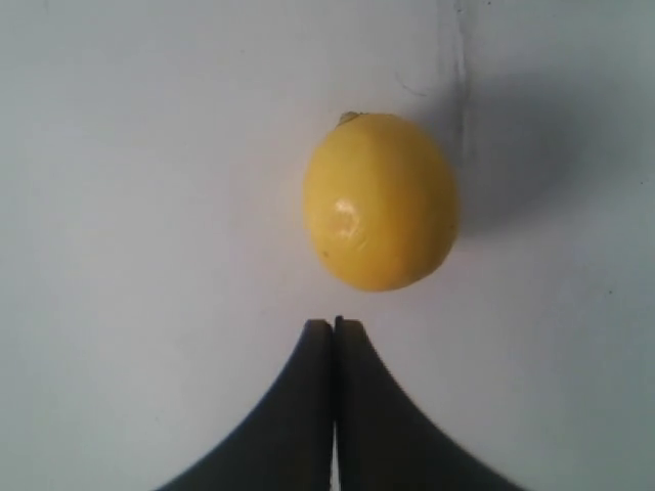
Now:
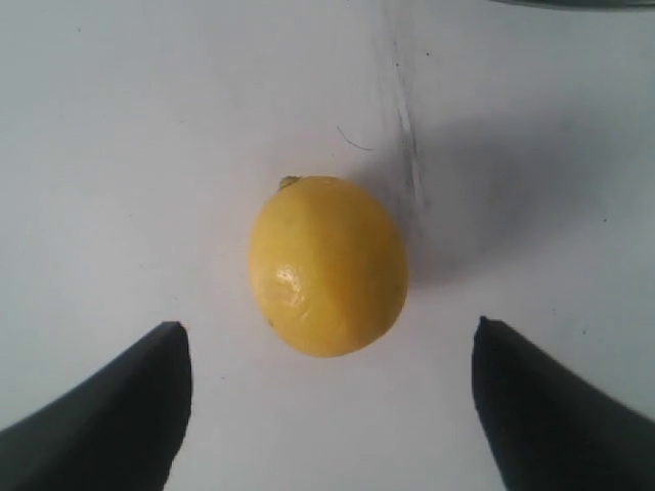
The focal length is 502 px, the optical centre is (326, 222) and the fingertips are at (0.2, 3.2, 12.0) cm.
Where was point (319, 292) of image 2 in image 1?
[379, 223]
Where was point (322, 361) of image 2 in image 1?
[370, 296]
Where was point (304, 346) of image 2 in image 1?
[357, 277]
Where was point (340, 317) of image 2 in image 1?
[396, 250]
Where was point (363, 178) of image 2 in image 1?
[415, 123]
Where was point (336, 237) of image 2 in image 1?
[399, 171]
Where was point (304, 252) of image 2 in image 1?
[366, 184]
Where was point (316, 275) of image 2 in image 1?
[377, 207]
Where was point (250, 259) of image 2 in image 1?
[307, 191]
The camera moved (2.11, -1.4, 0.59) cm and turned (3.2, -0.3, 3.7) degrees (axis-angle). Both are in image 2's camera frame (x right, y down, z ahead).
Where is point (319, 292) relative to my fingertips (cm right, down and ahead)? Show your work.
Same point in image 1: (379, 223)
Lens distortion: small
Corrected for the turn = (379, 223) rotated by (-3.2, 0.3, -3.7) degrees = (383, 248)
Parallax in x = 383 − 319 = 64 px
Pixels from centre = 383 − 326 = 57 px
Depth = (focal length × move right − pixels from centre × move ahead) ÷ parallax = (502 × 2.11 − 57 × 0.59) ÷ 64 = (1059.22 − 33.63) ÷ 64 = 1025.59 ÷ 64 = 16.0 cm
Right of the camera = (x − centre x) × depth ÷ focal length = (319 − 326) × 16.0 ÷ 502 = -0.2 cm
Down from the camera = (y − centre y) × depth ÷ focal length = (292 − 222) × 16.0 ÷ 502 = 2.2 cm
From the fingertips = (right, down, depth) − fingertips = (-0.2, 2.2, 16.0) − (0.2, 3.2, 12.0) = (-0.4, -1.0, 4.0) cm
Between the fingers? no
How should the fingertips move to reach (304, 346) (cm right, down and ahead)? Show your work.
Same point in image 1: (357, 277)
Lens distortion: small
Corrected for the turn = (357, 277) rotated by (-3.2, 0.3, -3.7) degrees = (364, 303)
Parallax in x = 364 − 304 = 60 px
Pixels from centre = 364 − 326 = 38 px
Depth = (focal length × move right − pixels from centre × move ahead) ÷ parallax = (502 × 2.11 − 38 × 0.59) ÷ 60 = (1059.22 − 22.42) ÷ 60 = 1036.8 ÷ 60 = 17.3 cm
Right of the camera = (x − centre x) × depth ÷ focal length = (304 − 326) × 17.3 ÷ 502 = -0.8 cm
Down from the camera = (y − centre y) × depth ÷ focal length = (346 − 222) × 17.3 ÷ 502 = 4.3 cm
From the fingertips = (right, down, depth) − fingertips = (-0.8, 4.3, 17.3) − (0.2, 3.2, 12.0) = (-1.0, 1.1, 5.3) cm
Between the fingers? no
